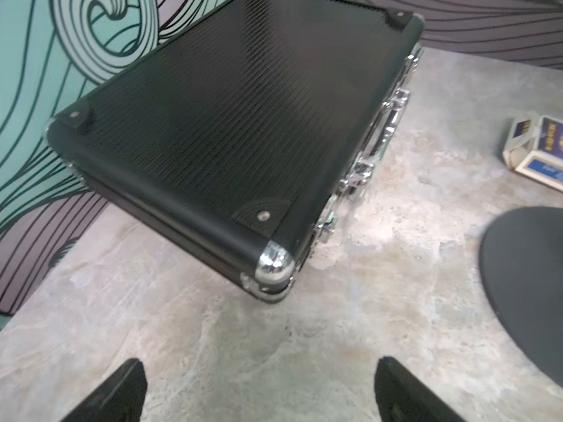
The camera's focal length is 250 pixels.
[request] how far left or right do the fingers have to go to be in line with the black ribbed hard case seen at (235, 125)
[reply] Left by 1.7 centimeters.
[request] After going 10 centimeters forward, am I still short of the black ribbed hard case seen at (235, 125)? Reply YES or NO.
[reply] YES.
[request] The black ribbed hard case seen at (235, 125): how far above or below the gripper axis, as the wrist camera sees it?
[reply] Up by 6.7 centimeters.
